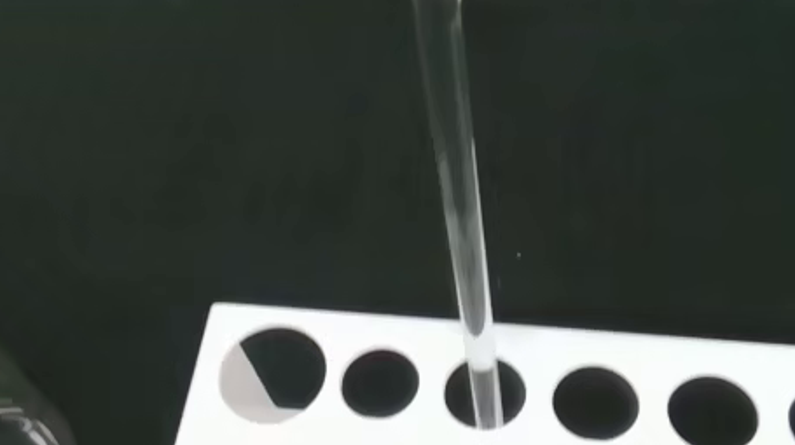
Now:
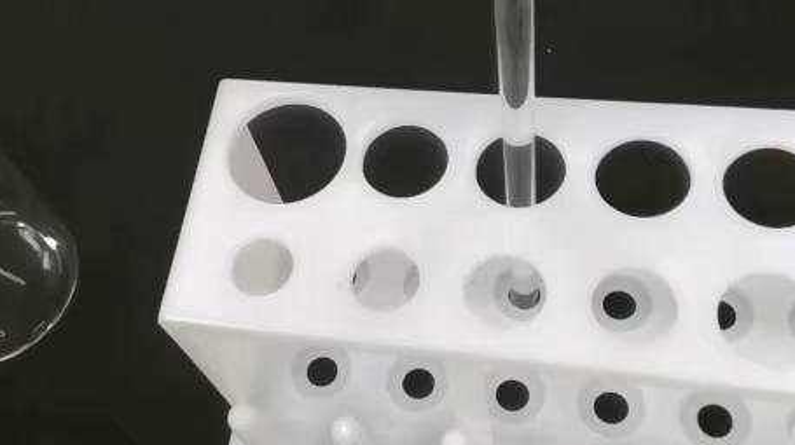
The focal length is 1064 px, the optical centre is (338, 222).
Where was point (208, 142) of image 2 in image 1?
[201, 363]
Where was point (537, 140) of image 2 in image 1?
[499, 364]
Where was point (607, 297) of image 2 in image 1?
out of view
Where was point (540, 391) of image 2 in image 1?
out of view
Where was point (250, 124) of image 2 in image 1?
[241, 343]
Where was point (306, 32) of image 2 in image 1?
[294, 233]
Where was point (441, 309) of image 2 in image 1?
out of view
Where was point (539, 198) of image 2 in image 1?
[503, 419]
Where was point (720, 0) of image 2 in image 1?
[674, 208]
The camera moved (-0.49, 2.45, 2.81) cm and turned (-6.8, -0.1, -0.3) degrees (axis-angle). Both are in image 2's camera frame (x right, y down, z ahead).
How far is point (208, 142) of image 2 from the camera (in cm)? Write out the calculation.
In image 1: (201, 363)
Lens distortion: small
Corrected for the turn = (201, 363) rotated by (6.8, 0.1, 0.3) degrees = (204, 235)
Parallax in y = 235 - 142 = 93 px
Pixels from centre = 235 - 222 = 13 px
Depth = (focal length · move down - pixels from centre · move ahead) / parallax = (1064 · 2.45 - 13 · 2.81) / 93 = (2606.8 - 36.53) / 93 = 2570.27 / 93 = 27.6 cm
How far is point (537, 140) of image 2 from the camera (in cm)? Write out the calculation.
In image 1: (499, 364)
Lens distortion: small
Corrected for the turn = (499, 364) rotated by (6.8, 0.1, 0.3) degrees = (499, 238)
Parallax in y = 238 - 140 = 98 px
Pixels from centre = 238 - 222 = 16 px
Depth = (focal length · move down - pixels from centre · move ahead) / parallax = (1064 · 2.45 - 16 · 2.81) / 98 = (2606.8 - 44.96) / 98 = 2561.84 / 98 = 26.1 cm
